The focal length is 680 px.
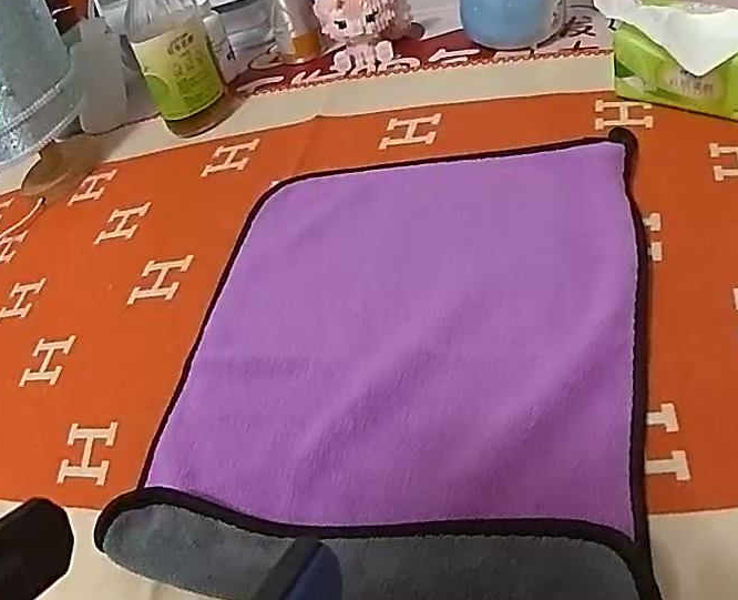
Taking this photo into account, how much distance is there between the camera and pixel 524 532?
282 mm

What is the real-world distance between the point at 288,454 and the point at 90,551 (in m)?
0.15

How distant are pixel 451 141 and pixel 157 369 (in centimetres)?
28.3

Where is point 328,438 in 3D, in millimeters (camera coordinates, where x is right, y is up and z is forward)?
(-24, -75, 370)

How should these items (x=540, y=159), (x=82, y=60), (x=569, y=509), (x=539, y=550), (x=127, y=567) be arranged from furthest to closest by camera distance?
(x=82, y=60) → (x=540, y=159) → (x=127, y=567) → (x=569, y=509) → (x=539, y=550)

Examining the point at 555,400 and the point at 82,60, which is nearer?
the point at 555,400

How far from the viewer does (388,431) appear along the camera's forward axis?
36.1 cm

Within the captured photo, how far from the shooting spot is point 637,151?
1.535ft

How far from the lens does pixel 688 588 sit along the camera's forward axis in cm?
25.9

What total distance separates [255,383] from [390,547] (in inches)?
5.87

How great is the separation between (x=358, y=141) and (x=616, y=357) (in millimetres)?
313

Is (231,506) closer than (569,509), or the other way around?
(569,509)

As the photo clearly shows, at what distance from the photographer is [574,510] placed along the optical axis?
0.30 m

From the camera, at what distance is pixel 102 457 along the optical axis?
1.384 ft

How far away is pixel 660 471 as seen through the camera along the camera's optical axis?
301mm

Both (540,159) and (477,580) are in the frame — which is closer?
(477,580)

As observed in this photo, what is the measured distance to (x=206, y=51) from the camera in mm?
628

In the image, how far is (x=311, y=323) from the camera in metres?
0.43

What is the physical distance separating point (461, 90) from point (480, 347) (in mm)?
300

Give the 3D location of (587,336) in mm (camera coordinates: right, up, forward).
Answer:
(121, -20, 362)

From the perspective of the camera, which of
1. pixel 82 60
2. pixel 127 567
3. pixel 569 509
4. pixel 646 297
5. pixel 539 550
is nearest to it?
pixel 539 550

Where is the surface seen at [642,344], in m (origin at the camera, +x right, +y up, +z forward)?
(0.148, -0.024, 0.348)

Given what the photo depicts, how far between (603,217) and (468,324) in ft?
0.38
